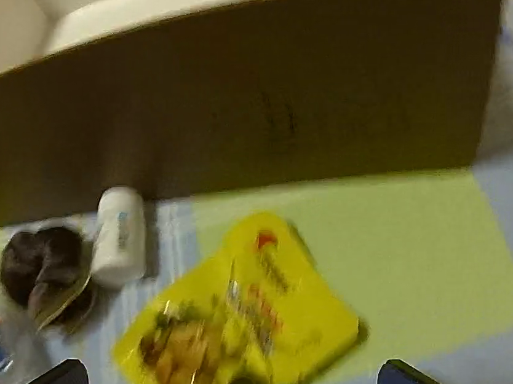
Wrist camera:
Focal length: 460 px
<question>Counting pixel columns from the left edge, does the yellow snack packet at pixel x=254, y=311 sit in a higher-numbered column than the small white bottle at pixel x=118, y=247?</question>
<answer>yes</answer>
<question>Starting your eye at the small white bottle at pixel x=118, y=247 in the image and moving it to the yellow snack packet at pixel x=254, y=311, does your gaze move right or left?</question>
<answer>right</answer>
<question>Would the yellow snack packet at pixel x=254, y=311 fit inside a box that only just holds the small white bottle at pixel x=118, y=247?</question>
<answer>no</answer>
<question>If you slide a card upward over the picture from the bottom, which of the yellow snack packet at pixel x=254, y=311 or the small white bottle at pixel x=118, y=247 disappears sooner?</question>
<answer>the yellow snack packet</answer>
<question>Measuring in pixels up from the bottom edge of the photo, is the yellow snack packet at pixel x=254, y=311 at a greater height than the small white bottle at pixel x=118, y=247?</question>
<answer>no</answer>
